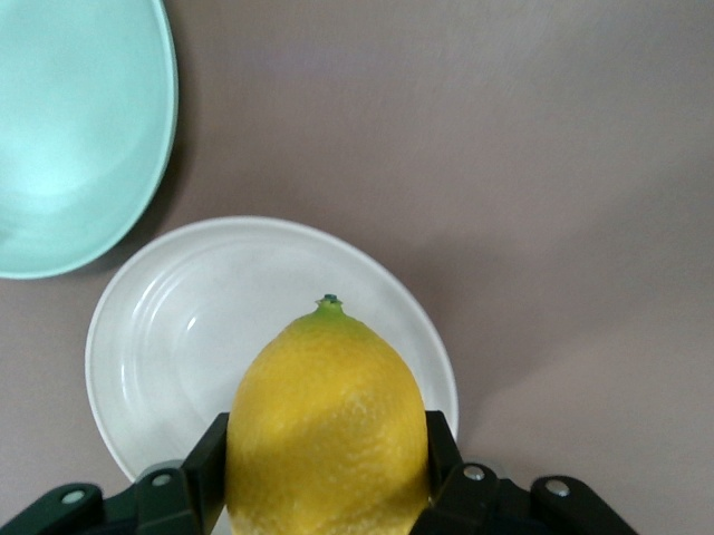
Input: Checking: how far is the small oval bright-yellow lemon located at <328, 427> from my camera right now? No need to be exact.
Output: 11 cm
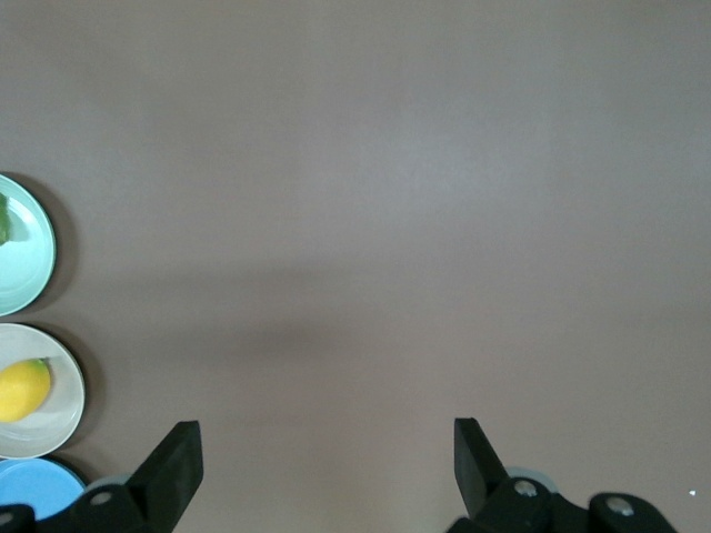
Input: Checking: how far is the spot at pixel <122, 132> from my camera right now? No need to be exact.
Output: 56 cm
